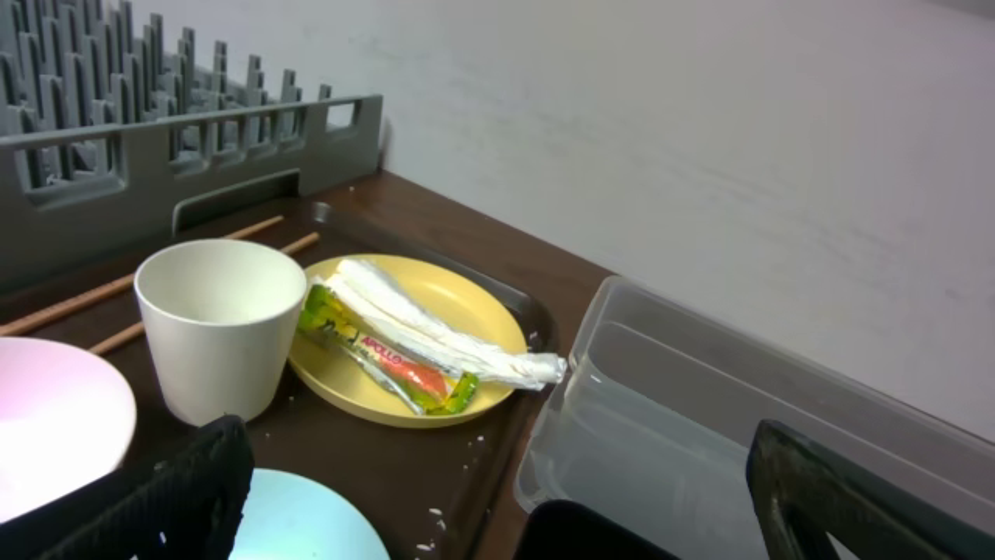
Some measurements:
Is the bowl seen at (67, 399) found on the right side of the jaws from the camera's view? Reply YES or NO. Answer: NO
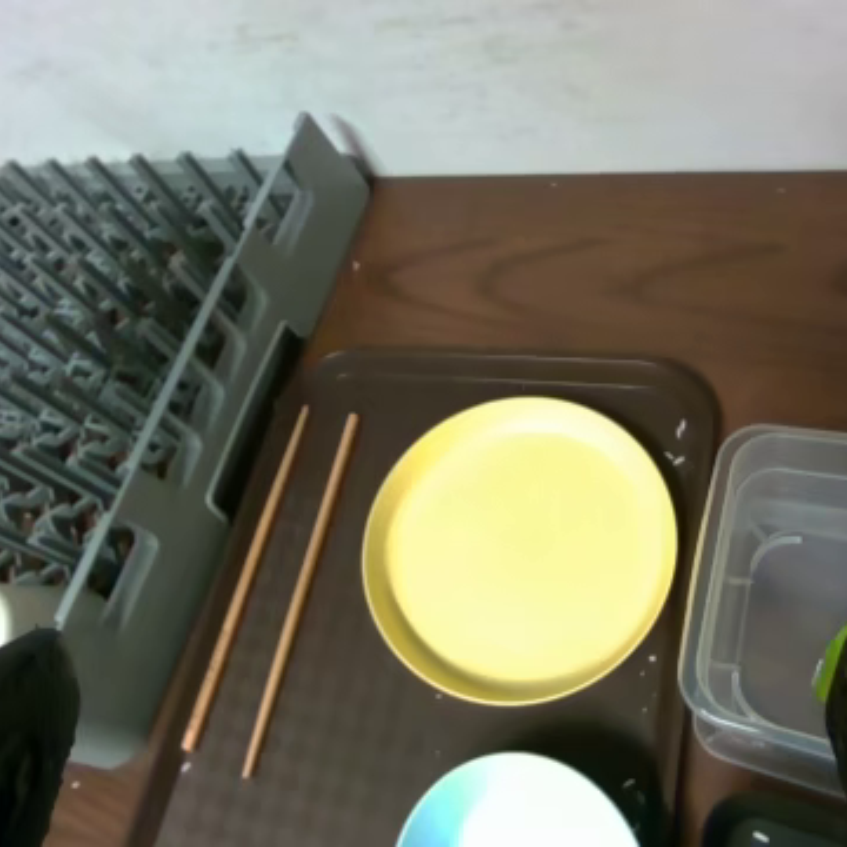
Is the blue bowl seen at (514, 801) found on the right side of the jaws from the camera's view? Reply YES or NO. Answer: YES
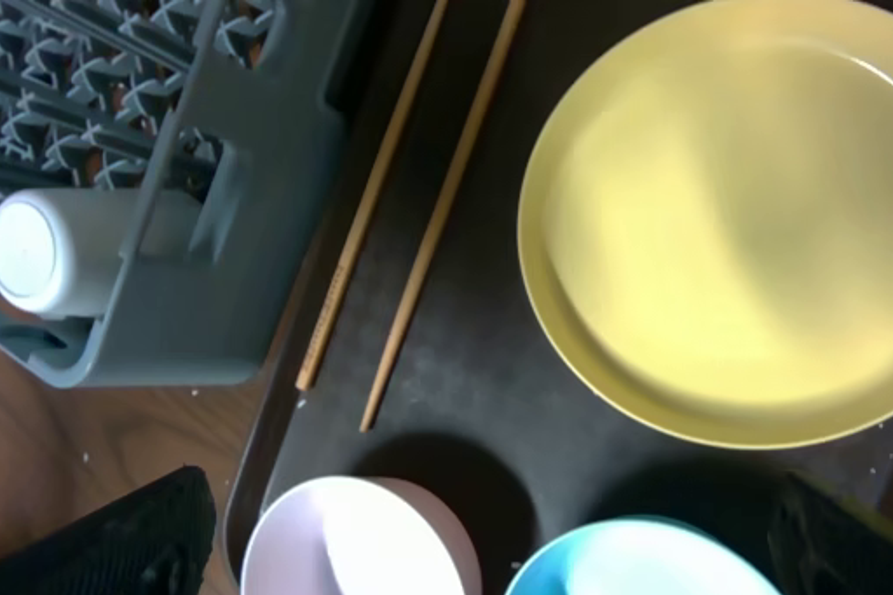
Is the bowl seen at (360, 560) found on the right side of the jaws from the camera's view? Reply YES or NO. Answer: NO
